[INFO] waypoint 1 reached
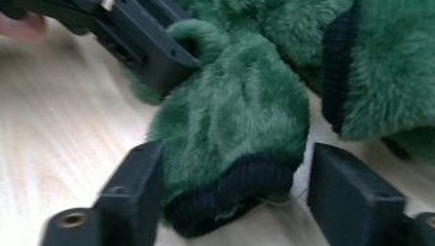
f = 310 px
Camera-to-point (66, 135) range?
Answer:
about 15.1cm
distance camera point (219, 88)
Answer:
about 12.0cm
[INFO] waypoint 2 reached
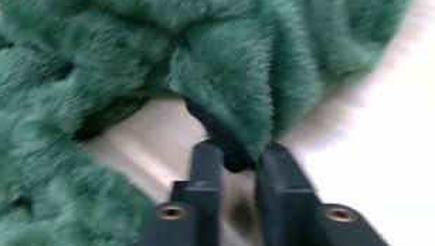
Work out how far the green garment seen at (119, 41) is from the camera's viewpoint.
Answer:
about 11.7cm
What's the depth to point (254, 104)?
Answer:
about 9.1cm
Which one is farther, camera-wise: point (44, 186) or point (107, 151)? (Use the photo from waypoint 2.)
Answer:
point (107, 151)
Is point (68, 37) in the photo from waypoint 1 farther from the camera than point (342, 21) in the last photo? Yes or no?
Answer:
yes
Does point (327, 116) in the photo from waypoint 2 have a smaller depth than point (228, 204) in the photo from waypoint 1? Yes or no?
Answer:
no
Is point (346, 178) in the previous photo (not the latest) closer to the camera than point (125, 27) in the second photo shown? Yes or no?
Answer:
yes
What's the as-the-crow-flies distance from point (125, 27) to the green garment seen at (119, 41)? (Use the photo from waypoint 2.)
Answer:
about 0.6cm
